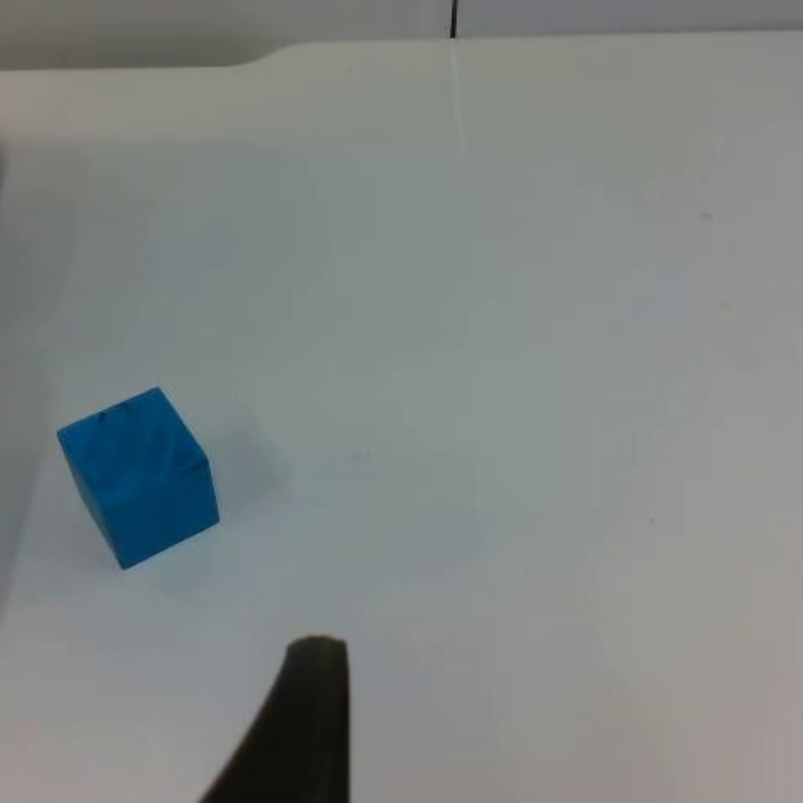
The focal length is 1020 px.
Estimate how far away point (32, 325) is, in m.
0.551
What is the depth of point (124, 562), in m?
0.449
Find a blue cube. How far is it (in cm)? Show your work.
Location: (141, 469)
Edges: (110, 408), (177, 542)
Size in the image = √((177 - 110)² + (542 - 408)²) = 150 px
True size ≈ 6.6 cm
Distance = focal length × true size / size in the image = 1020 × 6.6 / 150 = 44.9 cm
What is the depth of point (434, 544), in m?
0.456
